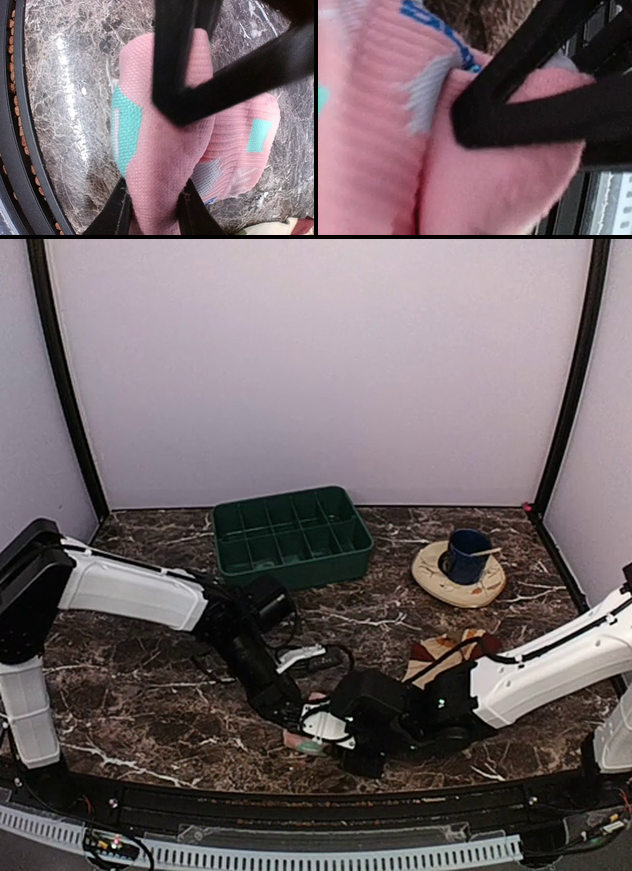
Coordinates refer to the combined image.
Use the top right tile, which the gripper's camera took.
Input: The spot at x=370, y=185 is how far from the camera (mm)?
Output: around 93 millimeters
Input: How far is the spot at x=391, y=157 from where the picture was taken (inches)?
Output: around 3.8 inches
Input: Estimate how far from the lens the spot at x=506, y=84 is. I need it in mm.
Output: around 107 millimeters
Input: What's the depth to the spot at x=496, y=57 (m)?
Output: around 0.107 meters
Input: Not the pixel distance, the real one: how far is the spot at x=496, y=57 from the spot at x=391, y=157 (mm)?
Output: around 39 millimeters
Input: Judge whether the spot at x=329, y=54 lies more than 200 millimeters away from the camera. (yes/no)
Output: no
